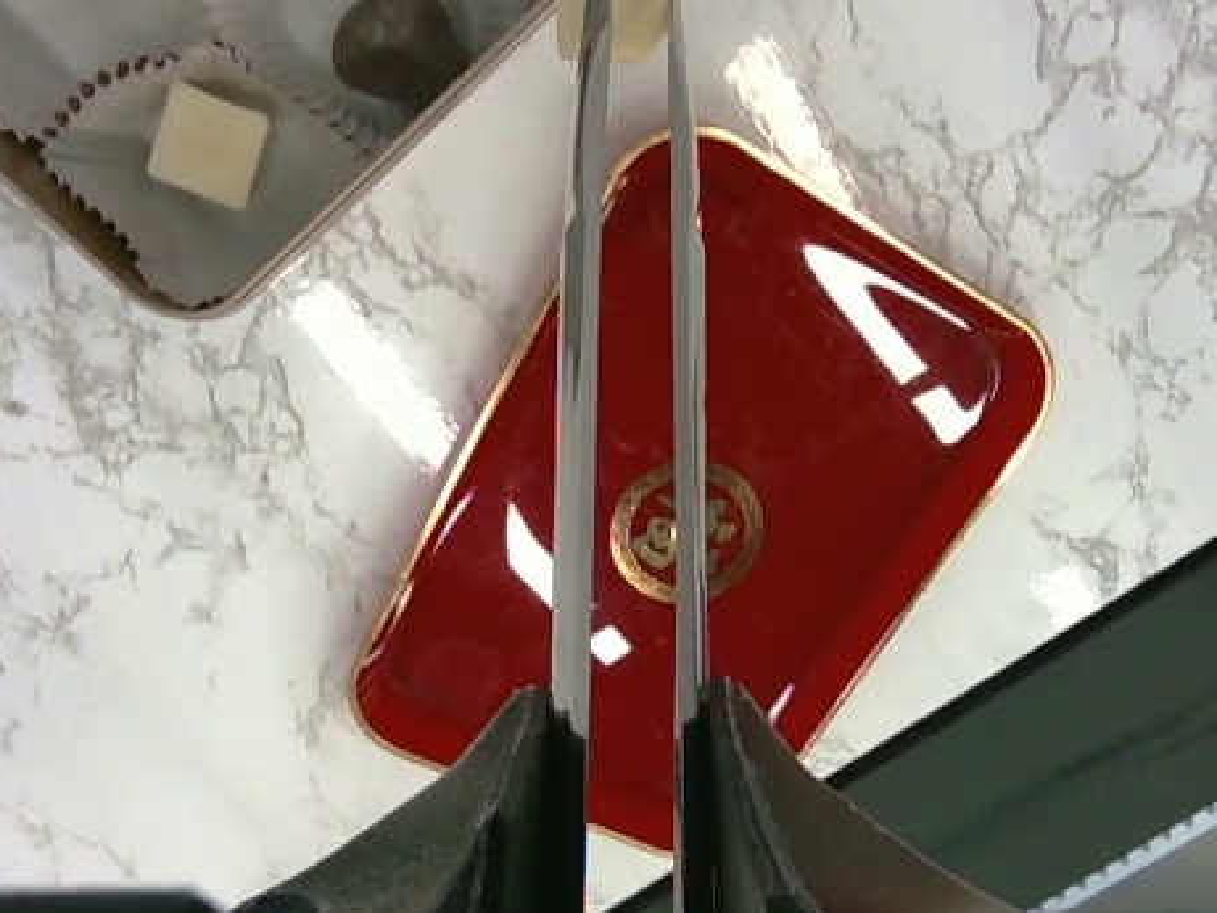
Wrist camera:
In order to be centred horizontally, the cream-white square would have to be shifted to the right.
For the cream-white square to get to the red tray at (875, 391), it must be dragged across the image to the right.
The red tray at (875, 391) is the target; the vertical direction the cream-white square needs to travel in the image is down.
